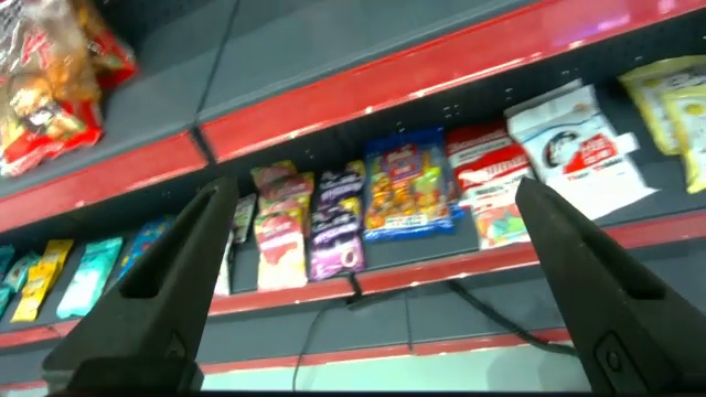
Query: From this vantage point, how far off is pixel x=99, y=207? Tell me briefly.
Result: In camera coordinates, pixel x=99, y=207 has a depth of 981mm.
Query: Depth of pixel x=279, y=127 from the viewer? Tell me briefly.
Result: Measured from the camera, pixel x=279, y=127 is 345mm away.
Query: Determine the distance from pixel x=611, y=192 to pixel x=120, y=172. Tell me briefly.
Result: The vector from pixel x=611, y=192 to pixel x=120, y=172 has a length of 677mm.
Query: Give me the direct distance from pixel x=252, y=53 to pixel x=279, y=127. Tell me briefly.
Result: The distance from pixel x=252, y=53 to pixel x=279, y=127 is 117mm.
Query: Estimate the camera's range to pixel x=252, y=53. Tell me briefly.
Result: Pixel x=252, y=53 sits 400mm from the camera.
